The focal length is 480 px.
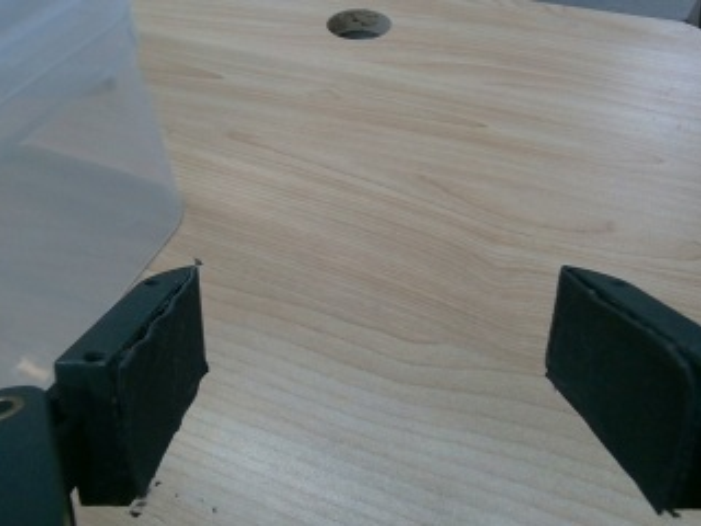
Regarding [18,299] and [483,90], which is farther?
[483,90]

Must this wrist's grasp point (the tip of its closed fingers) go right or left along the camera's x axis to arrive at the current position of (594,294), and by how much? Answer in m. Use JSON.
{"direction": "right", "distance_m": 0.038}

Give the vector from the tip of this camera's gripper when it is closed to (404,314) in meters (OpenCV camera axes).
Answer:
(0.018, 0.016, 0.092)

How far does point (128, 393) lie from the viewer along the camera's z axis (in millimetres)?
65

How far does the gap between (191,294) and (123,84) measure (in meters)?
0.122

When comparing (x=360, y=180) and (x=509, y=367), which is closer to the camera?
(x=509, y=367)

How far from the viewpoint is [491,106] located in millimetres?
298

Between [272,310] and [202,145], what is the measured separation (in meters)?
0.125

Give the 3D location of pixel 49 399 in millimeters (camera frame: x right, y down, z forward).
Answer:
(-41, 19, 63)

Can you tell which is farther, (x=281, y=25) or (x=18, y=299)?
(x=281, y=25)

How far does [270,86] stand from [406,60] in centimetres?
9.7

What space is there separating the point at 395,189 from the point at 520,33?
193mm

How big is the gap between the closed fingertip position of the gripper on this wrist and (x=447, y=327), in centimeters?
9.7

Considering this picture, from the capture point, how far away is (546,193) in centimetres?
25.1

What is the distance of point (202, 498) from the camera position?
159mm

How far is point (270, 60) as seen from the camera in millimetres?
333

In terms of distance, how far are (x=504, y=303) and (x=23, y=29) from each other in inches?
7.72

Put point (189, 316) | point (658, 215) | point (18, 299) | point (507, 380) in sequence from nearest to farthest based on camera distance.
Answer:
point (189, 316)
point (18, 299)
point (507, 380)
point (658, 215)

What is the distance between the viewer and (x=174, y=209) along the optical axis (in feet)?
0.749

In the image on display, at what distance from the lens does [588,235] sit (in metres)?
0.234

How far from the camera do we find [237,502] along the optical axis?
0.519 feet

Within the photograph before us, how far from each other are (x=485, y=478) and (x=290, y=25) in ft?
1.109

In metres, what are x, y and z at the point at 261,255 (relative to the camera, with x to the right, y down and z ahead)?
(-0.042, -0.004, 0.225)

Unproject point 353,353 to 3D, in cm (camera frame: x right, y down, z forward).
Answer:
(0.1, 3.7, 19.3)

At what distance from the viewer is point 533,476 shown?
16.5 centimetres

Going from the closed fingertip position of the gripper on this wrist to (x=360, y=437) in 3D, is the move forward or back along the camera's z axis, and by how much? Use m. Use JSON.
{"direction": "forward", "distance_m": 0.060}

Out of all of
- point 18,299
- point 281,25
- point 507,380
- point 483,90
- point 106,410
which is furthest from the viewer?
point 281,25
